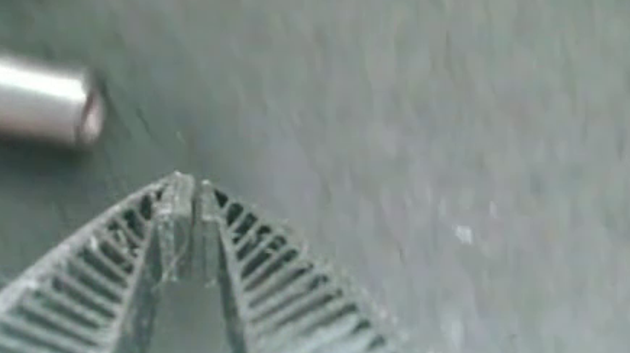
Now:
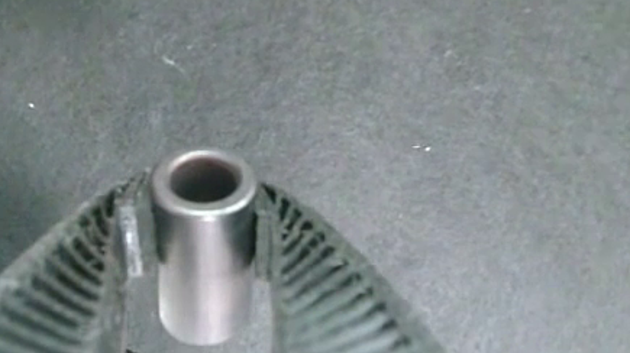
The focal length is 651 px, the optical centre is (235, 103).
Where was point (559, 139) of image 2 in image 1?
out of view
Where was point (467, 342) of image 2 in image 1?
out of view
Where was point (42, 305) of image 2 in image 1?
on the gripper
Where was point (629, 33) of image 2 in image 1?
out of view
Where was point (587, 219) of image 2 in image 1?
out of view
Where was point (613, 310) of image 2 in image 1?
out of view
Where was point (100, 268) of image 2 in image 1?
on the gripper
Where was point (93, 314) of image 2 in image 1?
on the gripper
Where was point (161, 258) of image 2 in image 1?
moved
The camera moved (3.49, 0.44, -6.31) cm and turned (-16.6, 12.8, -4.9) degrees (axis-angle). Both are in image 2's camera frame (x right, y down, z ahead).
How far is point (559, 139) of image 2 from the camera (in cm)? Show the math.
Match in image 1: out of view, so can't triangulate
Depth ~ 23.3 cm
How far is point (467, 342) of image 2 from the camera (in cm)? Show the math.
Match in image 1: out of view, so can't triangulate
Depth ~ 23.7 cm
